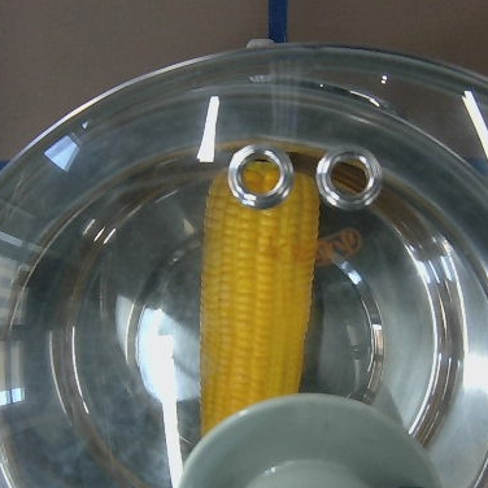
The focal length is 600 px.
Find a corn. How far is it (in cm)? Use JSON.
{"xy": [258, 261], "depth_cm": 25.5}
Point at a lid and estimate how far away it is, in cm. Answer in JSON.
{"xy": [367, 226], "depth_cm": 27.5}
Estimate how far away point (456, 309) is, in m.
0.263
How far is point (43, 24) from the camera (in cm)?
32.4
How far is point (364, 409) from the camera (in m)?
0.157
